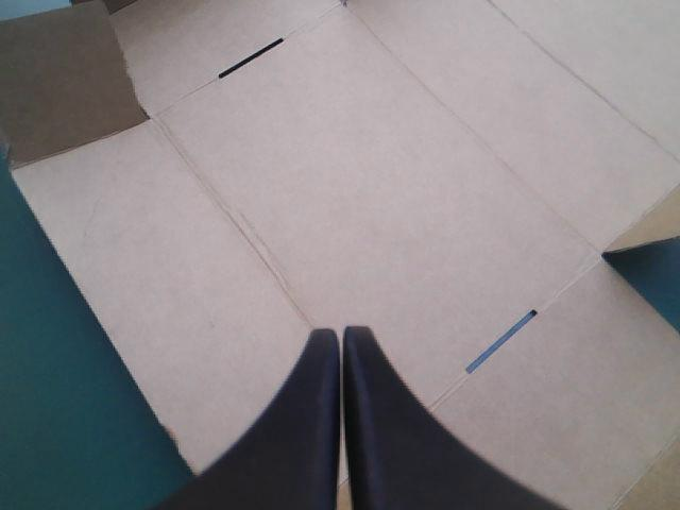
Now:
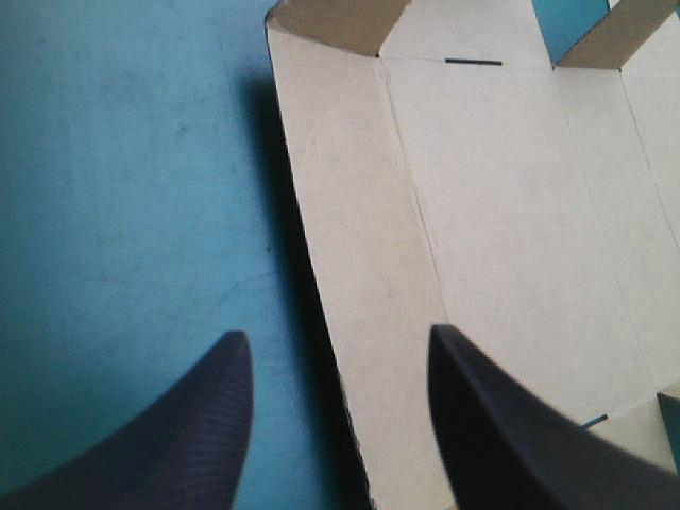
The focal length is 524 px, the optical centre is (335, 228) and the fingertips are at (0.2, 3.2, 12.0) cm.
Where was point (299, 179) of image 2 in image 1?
[80, 277]
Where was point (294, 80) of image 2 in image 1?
[54, 196]
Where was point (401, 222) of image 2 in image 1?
[213, 249]
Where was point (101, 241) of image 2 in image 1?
out of view
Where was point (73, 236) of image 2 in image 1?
out of view
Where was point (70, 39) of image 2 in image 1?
out of view
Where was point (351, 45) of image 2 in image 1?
[109, 129]
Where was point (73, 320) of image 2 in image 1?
out of view
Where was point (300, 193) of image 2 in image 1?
[85, 289]
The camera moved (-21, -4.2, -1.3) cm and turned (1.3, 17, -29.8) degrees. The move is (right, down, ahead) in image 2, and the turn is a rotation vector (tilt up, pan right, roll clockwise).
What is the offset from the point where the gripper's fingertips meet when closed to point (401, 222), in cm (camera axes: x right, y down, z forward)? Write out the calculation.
In image 1: (213, 249)
Lens distortion: small
Corrected for the turn = (213, 249) rotated by (-1.3, -17, 29.8) degrees = (42, 149)
Shift in x = 42 − 401 = -359 px
Pixels from centre = 42 − 335 = -293 px
Depth = (focal length × move right − pixels from centre × move ahead) / shift = (524 × (-21) − (-293) × (-1.3)) / (-359) = (-11004 − 380.9) / (-359) = -11384.9 / (-359) = 31.7 cm
Right of the camera = (x − centre x) × depth / focal length = (401 − 335) × 31.7 / 524 = 4.0 cm
Down from the camera = (y − centre y) × depth / focal length = (222 − 228) × 31.7 / 524 = -0.4 cm
From the fingertips = (right, down, depth) − fingertips = (4.0, -0.4, 31.7) − (0.2, 3.2, 12.0) = (3.8, -3.6, 19.7) cm
Is that point where the fingertips would close? no
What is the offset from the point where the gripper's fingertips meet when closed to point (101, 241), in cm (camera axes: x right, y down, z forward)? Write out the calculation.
In image 1: out of view, so can't triangulate
Depth by eye ≈ 23.7 cm
Right of the camera = (x − centre x) × depth / focal length = (101 − 335) × 23.7 / 524 = -10.6 cm
Down from the camera = (y − centre y) × depth / focal length = (241 − 228) × 23.7 / 524 = 0.6 cm
From the fingertips = (right, down, depth) − fingertips = (-10.6, 0.6, 23.7) − (0.2, 3.2, 12.0) = (-10.8, -2.6, 11.7) cm
Is that point where the fingertips would close? no
